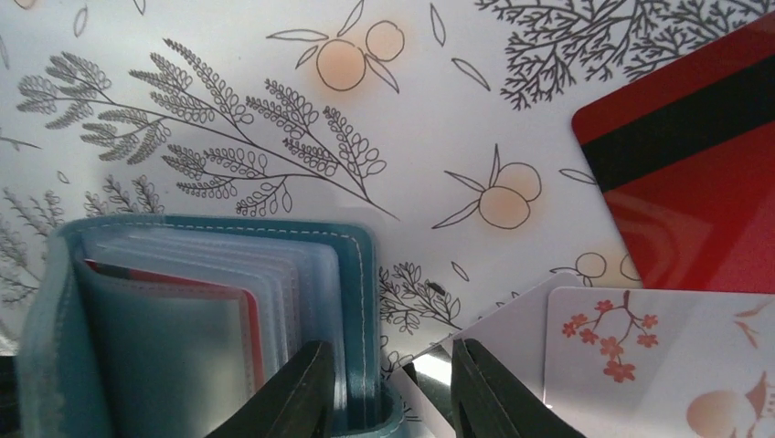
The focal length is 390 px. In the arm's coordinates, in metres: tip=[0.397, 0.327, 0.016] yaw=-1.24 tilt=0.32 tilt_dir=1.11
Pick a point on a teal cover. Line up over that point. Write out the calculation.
Teal cover: at (364, 302)
Where the gripper would land: (402, 350)
Gap right in the picture: about -0.008 m
Gap up in the picture: about 0.014 m
Picture right, in the arm's axes = (cos(yaw), sin(yaw)) = (cos(-1.24), sin(-1.24)) = (0.325, -0.946)
Picture up, in the arm's axes = (-sin(yaw), cos(yaw)) = (0.946, 0.325)
Move = gap right * picture right + gap up * picture up = -0.008 * (0.325, -0.946) + 0.014 * (0.946, 0.325) = (0.011, 0.012) m
Target = tip + move = (0.397, 0.327) + (0.011, 0.012) = (0.408, 0.339) m
Distance to move = sqrt(0.011^2 + 0.012^2) = 0.016 m
Already lined up (within 0.02 m)? 0.016 < 0.02, so yes
